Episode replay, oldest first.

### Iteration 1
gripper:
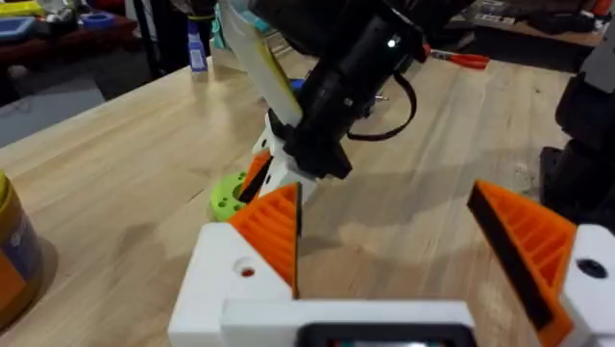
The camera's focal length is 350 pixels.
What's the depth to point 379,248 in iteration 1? 15.0 inches

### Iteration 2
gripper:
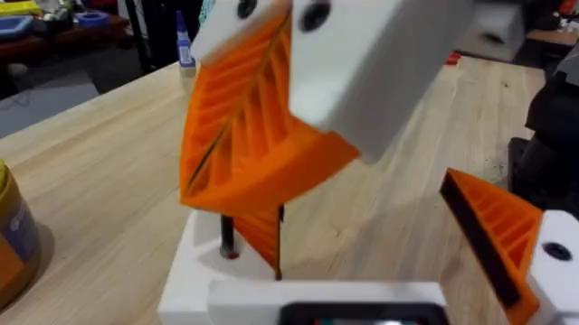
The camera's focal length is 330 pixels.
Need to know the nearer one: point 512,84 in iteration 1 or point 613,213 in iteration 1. point 613,213 in iteration 1

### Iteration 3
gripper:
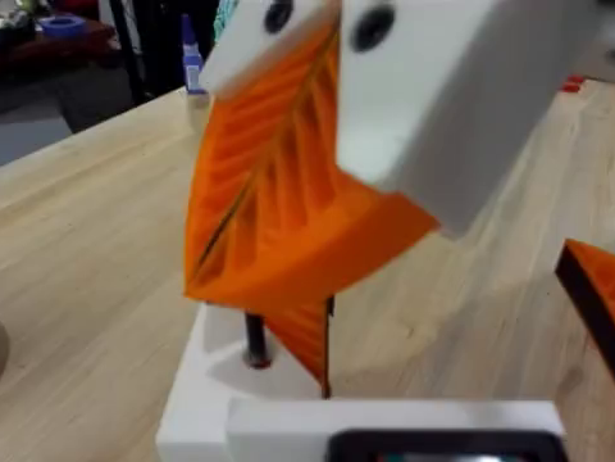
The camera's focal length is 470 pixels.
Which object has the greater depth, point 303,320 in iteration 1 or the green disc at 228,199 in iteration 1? the green disc at 228,199 in iteration 1
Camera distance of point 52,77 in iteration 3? 126.1 inches
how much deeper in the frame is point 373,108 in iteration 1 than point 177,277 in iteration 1 11.7 inches
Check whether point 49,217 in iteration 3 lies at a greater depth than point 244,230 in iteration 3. yep
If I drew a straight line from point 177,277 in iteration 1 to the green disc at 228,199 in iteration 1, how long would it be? 4.0 inches
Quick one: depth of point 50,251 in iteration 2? 13.7 inches
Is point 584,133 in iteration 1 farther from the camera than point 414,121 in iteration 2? nope
